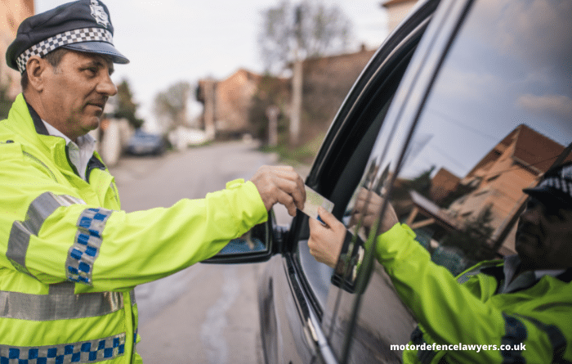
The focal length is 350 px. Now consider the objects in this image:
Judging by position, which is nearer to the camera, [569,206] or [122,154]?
[569,206]

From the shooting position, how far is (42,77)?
125 centimetres

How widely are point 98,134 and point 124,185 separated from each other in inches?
150

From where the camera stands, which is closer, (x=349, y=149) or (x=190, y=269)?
(x=349, y=149)

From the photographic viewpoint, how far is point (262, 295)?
200cm

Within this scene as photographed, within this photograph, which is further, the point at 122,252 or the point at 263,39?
the point at 263,39

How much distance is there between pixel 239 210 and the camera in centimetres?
99

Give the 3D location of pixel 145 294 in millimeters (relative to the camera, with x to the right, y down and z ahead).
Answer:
(-1576, 1252, 3914)

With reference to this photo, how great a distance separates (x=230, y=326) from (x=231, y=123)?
4935 cm

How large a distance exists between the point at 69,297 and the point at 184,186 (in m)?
10.7

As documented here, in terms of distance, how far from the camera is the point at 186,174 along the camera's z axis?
1430 centimetres

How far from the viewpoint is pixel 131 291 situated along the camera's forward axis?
134 cm

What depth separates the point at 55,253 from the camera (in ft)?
2.97

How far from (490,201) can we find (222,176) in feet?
40.7

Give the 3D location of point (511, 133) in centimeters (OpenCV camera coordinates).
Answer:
(94, -20, 146)

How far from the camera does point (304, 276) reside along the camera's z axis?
149 cm

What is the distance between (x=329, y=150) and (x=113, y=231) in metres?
1.00

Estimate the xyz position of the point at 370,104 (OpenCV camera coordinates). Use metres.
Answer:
(0.36, -0.33, 1.49)

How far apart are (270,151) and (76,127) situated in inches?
994

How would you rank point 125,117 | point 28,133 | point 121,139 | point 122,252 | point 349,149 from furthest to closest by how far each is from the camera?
1. point 125,117
2. point 121,139
3. point 349,149
4. point 28,133
5. point 122,252

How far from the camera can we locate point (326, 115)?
22531 millimetres

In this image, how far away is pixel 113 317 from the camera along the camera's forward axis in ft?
3.77

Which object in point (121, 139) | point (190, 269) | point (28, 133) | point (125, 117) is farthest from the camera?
point (125, 117)
